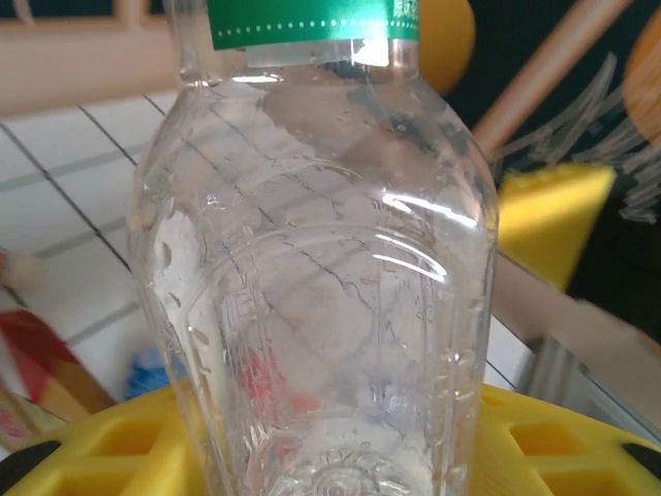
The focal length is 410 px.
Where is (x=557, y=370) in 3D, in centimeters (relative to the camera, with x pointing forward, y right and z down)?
(63.7, 36.0, 18.9)

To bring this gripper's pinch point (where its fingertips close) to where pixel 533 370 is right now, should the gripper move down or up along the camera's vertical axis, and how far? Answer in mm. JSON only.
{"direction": "down", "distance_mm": 149}

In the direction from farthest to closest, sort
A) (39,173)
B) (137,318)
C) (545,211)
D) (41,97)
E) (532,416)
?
(41,97) → (39,173) → (137,318) → (545,211) → (532,416)

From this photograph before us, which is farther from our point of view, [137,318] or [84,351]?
[137,318]

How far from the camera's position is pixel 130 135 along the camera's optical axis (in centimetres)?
56.7

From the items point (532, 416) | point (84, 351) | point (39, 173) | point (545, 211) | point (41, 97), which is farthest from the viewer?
point (41, 97)

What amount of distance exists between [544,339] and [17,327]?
2.355 ft

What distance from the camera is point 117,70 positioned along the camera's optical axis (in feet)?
1.889

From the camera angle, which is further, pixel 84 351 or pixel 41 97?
pixel 41 97

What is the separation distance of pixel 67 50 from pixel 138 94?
0.126 m

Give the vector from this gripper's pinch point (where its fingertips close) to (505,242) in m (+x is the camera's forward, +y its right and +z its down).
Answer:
(0.070, 0.070, -0.037)

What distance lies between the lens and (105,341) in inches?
15.43

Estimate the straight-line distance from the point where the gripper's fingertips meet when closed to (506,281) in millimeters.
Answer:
671

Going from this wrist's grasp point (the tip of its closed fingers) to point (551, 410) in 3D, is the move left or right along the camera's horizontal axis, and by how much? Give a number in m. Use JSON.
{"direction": "right", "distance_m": 0.039}

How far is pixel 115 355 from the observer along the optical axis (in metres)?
0.388

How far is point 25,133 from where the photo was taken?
497mm

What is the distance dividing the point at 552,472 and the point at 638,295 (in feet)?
0.516

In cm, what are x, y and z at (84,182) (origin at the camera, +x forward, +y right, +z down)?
(49.0, -29.6, -8.2)

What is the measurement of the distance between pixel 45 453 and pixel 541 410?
0.083 meters

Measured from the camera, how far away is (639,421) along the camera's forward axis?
64.5 centimetres

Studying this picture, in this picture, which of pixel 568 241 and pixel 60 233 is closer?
pixel 568 241

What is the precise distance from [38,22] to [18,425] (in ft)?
1.438

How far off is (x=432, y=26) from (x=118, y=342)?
22.81 inches

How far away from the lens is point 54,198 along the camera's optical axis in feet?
1.509

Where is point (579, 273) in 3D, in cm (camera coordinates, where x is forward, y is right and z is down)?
(18.6, 11.6, 1.1)

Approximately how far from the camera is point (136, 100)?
61.4cm

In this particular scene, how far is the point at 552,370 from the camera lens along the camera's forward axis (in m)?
0.632
